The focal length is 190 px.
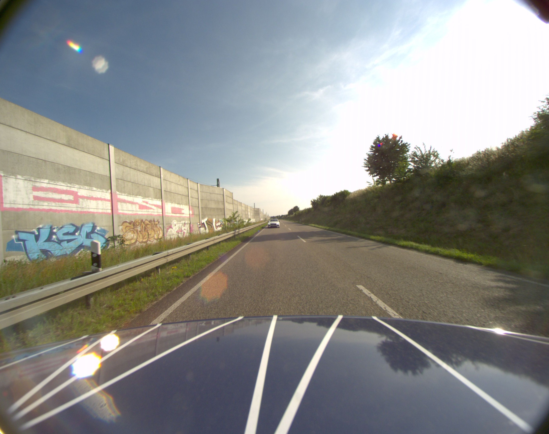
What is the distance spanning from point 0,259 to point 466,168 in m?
26.3

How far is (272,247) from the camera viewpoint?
11.1m

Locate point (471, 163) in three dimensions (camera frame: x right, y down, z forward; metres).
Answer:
(15.18, -4.29, 14.93)

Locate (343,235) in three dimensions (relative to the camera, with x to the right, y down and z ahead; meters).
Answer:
(5.60, 1.35, 15.96)

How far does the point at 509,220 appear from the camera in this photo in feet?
28.3

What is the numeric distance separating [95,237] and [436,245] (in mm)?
18418

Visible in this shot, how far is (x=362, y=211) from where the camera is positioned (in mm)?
25734

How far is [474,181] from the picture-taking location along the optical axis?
13012 millimetres

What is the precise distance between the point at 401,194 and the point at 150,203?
2427 cm

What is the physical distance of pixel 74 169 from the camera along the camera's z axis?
976 centimetres

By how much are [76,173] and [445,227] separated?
65.1 feet

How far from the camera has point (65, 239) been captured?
921cm

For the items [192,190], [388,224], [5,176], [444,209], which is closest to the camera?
[5,176]

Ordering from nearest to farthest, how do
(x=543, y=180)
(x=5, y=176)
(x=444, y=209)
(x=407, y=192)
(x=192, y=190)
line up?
(x=5, y=176) < (x=543, y=180) < (x=444, y=209) < (x=407, y=192) < (x=192, y=190)

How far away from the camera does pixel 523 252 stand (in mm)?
6273

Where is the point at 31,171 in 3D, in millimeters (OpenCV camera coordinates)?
(-10242, -2007, 8094)

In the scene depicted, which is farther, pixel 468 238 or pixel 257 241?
pixel 257 241

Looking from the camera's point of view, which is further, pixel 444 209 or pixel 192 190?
pixel 192 190

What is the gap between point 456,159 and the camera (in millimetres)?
16530

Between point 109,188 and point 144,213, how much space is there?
325 centimetres

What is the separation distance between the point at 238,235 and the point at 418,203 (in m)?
15.2

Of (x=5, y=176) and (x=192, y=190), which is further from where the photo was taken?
(x=192, y=190)

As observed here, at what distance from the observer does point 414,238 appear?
12129mm
